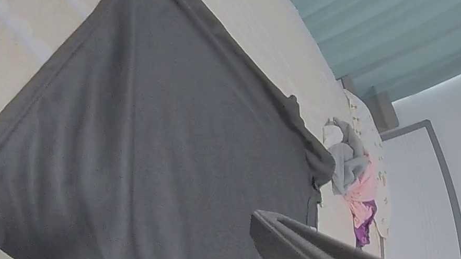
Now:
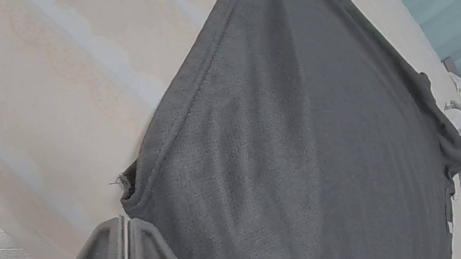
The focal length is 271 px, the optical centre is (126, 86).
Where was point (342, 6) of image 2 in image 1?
[212, 32]
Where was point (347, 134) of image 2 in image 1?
[177, 152]
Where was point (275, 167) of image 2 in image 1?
[85, 179]
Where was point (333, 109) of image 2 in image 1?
[164, 130]
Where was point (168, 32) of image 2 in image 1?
[7, 65]
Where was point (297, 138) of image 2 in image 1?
[114, 156]
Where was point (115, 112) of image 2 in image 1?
out of view
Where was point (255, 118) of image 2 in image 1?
[73, 139]
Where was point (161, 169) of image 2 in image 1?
out of view
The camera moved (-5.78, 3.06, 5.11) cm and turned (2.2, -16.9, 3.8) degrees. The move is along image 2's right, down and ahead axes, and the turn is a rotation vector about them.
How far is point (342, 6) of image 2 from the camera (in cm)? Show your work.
Same point in image 1: (212, 32)
Lens distortion: too large to triangulate
Estimated depth ≈ 30.8 cm
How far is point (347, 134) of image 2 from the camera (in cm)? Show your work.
Same point in image 1: (177, 152)
Lens distortion: too large to triangulate
Estimated depth ≈ 19.2 cm
